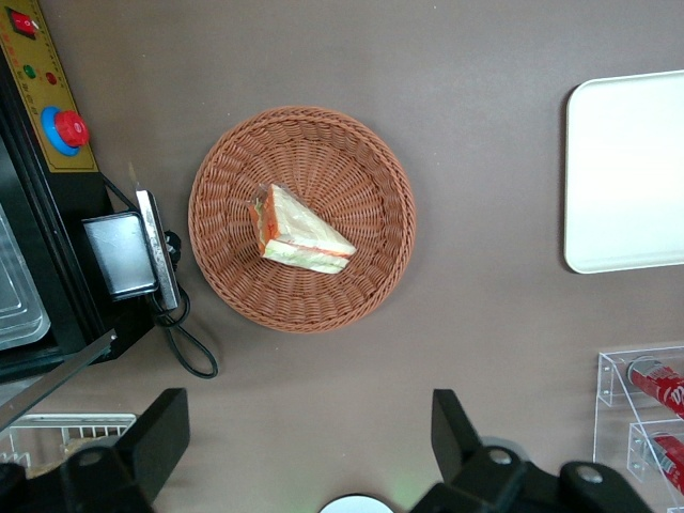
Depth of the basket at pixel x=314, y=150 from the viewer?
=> 54.9 cm
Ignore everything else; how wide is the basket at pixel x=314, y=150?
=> 28.8 cm
